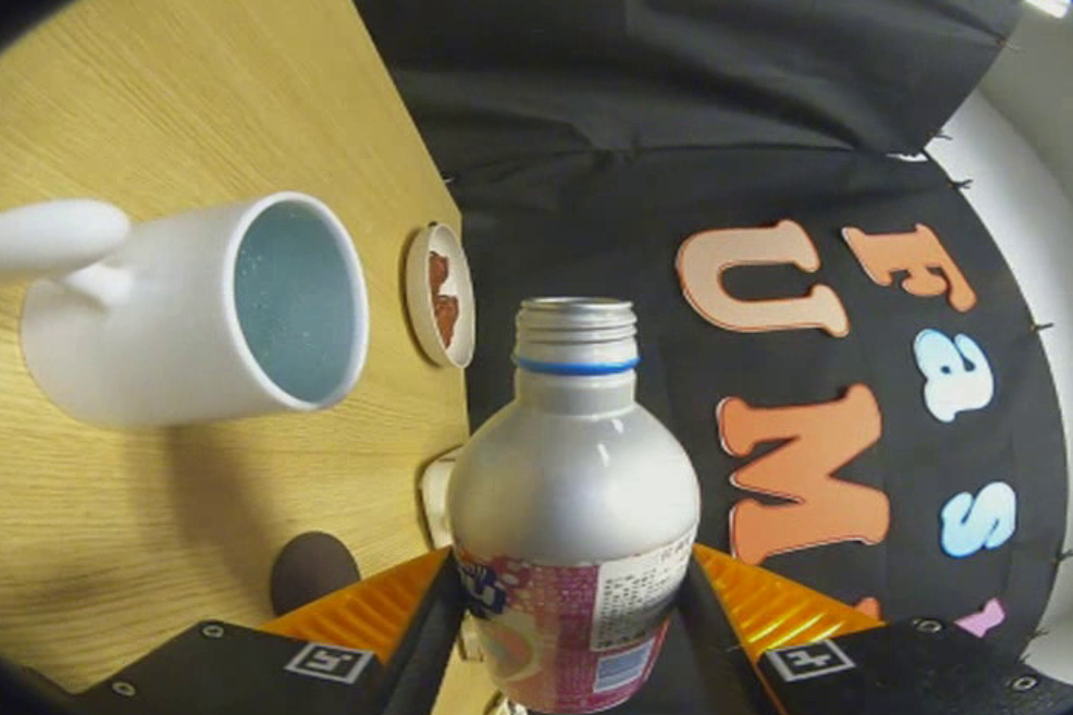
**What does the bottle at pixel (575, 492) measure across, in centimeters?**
Around 5.8 cm, I'd say.

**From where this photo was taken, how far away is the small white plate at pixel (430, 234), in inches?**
Depth: 19.2 in.

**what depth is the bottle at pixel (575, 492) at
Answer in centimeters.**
10.1 cm from the camera.

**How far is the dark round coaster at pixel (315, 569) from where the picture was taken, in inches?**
9.7 in or so.

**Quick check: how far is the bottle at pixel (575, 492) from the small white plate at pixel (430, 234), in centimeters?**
Close to 45.3 cm.

